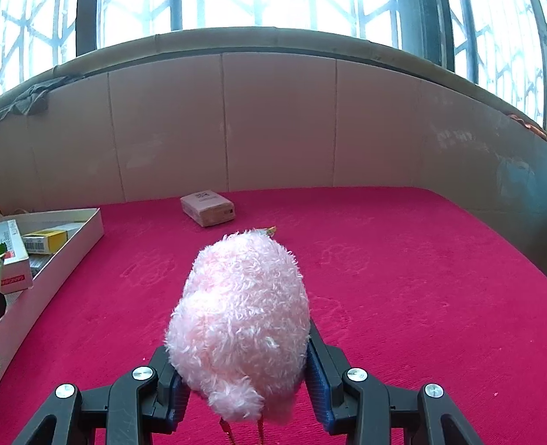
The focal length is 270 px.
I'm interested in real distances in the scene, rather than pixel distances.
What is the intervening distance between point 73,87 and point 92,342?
0.43 m

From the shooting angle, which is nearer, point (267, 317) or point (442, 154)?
point (267, 317)

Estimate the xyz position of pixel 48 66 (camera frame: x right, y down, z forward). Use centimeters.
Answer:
(-57.3, -45.2, 44.0)

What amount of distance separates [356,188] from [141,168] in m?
0.39

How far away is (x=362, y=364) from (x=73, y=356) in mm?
222

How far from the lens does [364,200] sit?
44.1 centimetres

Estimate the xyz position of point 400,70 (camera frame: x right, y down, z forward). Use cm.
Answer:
(27.2, -32.1, 45.6)

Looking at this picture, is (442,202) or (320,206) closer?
(320,206)

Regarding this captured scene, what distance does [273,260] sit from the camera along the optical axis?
92 millimetres

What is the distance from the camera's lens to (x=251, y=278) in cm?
8.4

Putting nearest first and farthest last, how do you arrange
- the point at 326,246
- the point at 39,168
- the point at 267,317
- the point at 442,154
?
the point at 267,317 → the point at 326,246 → the point at 39,168 → the point at 442,154

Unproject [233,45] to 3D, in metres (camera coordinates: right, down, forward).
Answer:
(-0.060, -0.312, 0.395)

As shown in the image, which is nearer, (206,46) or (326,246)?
(326,246)

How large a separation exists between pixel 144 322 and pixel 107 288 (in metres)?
0.07

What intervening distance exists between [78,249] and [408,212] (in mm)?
475

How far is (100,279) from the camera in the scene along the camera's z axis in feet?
0.78

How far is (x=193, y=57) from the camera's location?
36.2 cm

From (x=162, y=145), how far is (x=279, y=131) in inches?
7.71

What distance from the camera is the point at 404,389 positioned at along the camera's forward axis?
6.8 cm

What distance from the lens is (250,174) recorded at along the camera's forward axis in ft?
1.51

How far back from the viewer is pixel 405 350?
0.17m

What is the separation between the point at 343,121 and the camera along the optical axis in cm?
44.7

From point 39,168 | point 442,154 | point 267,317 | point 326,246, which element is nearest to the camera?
point 267,317
